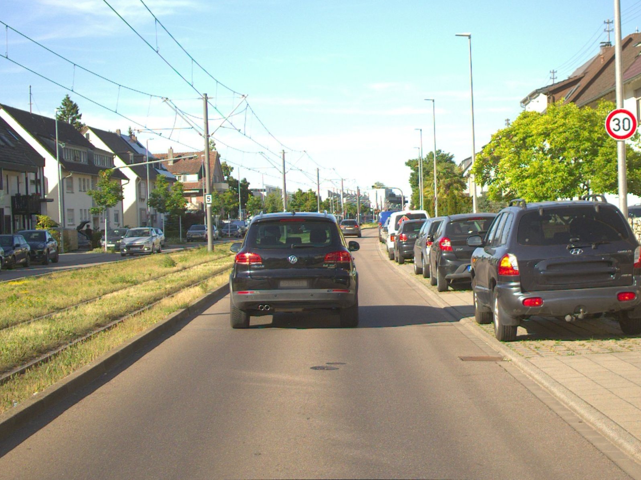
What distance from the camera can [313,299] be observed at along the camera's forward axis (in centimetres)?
1855

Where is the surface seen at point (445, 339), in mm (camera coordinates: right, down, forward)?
(1632, 1295, 17881)

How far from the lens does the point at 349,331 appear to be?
19167 millimetres

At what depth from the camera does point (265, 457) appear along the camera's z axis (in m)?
9.17

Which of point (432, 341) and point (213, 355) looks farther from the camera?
point (432, 341)

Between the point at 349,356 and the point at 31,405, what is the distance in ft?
17.7

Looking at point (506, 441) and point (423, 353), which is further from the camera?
point (423, 353)

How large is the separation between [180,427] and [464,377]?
13.8 feet

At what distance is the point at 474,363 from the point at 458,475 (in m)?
6.50

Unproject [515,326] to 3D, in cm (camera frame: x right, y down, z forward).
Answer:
(232, 103, 1631)

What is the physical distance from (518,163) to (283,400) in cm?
3498

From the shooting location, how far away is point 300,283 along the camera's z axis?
18.5 metres

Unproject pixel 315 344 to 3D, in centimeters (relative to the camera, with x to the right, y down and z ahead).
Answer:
(-7, 131, 1729)

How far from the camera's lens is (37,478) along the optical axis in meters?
8.37

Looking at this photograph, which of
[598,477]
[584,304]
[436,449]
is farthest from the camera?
[584,304]

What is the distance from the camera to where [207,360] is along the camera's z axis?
50.9 feet

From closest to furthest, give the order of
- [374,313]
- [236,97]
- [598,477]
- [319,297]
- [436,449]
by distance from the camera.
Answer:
[598,477] < [436,449] < [319,297] < [374,313] < [236,97]

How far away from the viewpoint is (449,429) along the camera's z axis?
34.1ft

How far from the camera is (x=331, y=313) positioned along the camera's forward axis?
19.3 meters

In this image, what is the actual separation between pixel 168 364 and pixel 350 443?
5.54 meters

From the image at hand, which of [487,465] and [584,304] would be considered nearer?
[487,465]

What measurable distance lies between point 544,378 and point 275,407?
316 centimetres

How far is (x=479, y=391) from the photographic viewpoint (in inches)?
499
